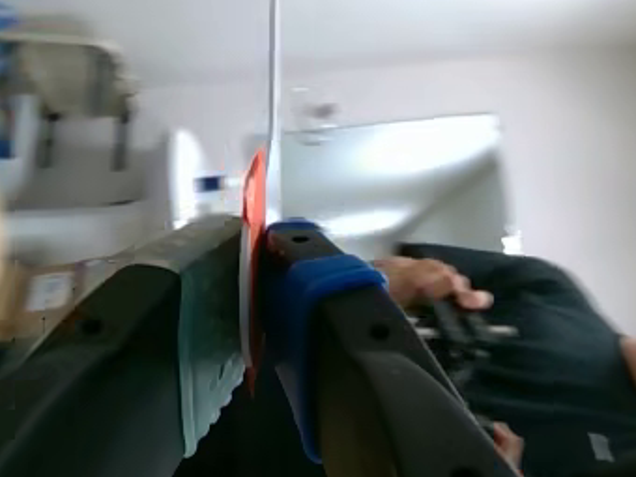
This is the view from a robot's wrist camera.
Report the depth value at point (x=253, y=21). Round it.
about 7 feet
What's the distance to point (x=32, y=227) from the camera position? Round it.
about 7 feet
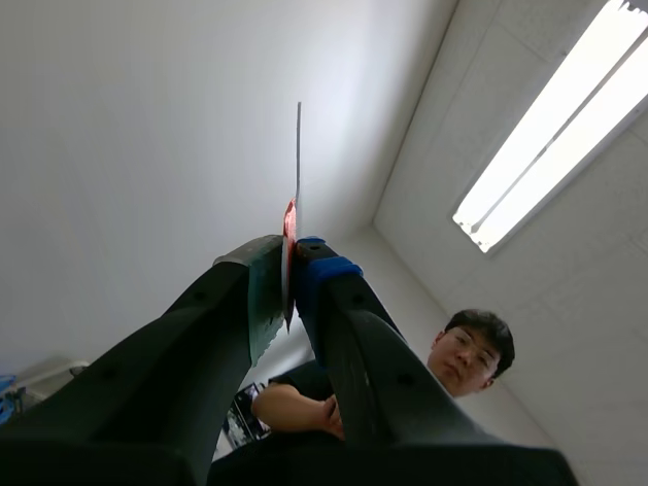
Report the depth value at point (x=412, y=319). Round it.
about 9 feet
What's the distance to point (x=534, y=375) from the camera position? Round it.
about 7 feet
